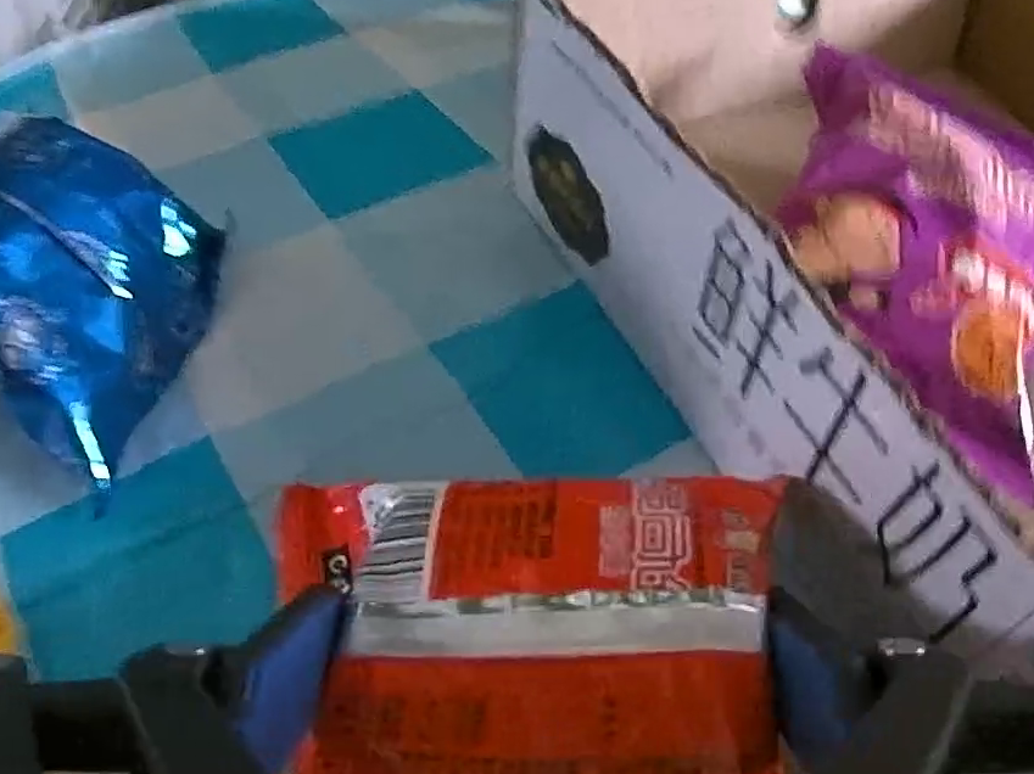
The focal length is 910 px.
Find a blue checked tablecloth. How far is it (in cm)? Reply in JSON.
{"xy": [365, 156], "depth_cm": 27.0}
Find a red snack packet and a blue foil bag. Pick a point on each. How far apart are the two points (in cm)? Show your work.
Red snack packet: pixel (548, 740), depth ≈ 11.8 cm
Blue foil bag: pixel (37, 290), depth ≈ 16.7 cm
Offset in the image plane ≈ 12.6 cm
Depth offset = 16.7 - 11.8 = 4.9 cm
Distance = √(offset in the image plane² + depth offset²) = √(12.6² + 4.9²) = 13.5 cm
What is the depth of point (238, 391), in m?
0.206
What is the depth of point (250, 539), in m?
0.182
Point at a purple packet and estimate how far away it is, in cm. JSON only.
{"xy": [938, 265], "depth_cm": 19.3}
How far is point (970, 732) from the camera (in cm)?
8.0
